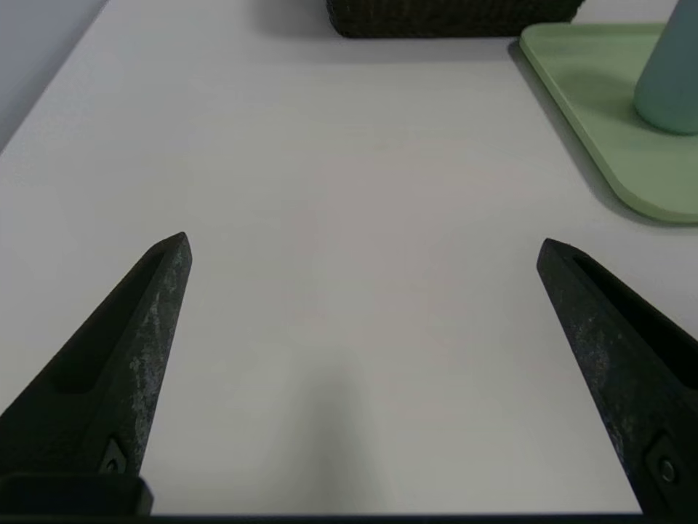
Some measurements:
Query: the white worktop @ (327, 180) further than 40 cm from cam
(Y/N)
Result: N
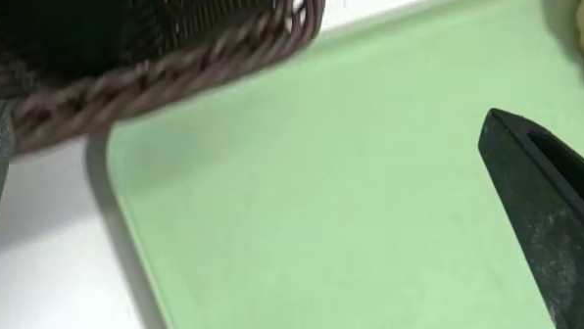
Query: the surface at (345, 169) further than 50 cm from cam
(Y/N)
Result: N
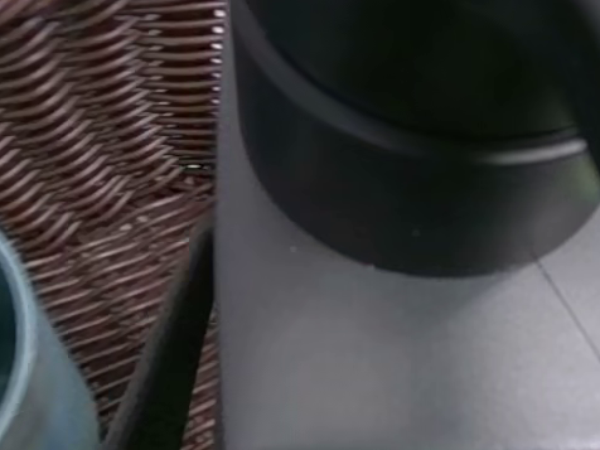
Query: the surface at (256, 241) further than 10 cm from cam
(Y/N)
Result: N
